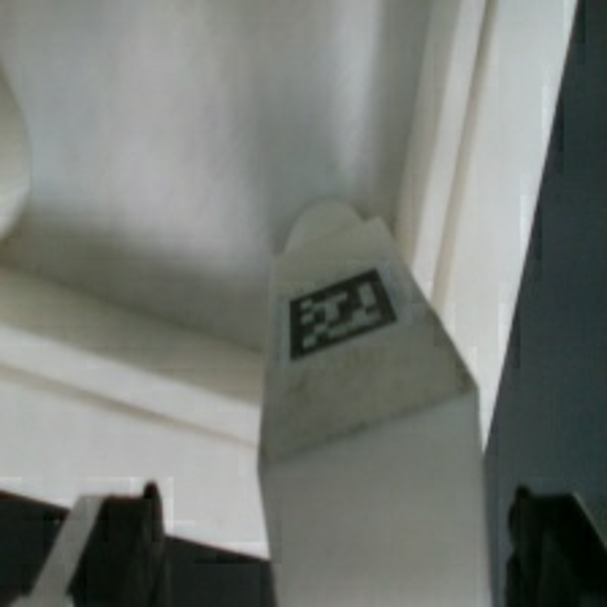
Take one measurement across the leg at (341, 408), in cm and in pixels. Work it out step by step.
Physical span ~ 3.0 cm
Edge pixels: (265, 414), (475, 400)
Span in pixels = sqrt((475 - 265)**2 + (414 - 400)**2) = 210 px
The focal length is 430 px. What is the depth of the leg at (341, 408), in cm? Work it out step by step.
Distance from the camera = focal length * physical span / span in pixels = 430 * 3.0 / 210 = 6.1 cm
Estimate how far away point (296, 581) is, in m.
0.060
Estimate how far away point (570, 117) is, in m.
0.143
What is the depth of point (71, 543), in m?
0.072
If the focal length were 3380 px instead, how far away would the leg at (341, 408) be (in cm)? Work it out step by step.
Distance from the camera = focal length * physical span / span in pixels = 3380 * 3.0 / 210 = 48.3 cm
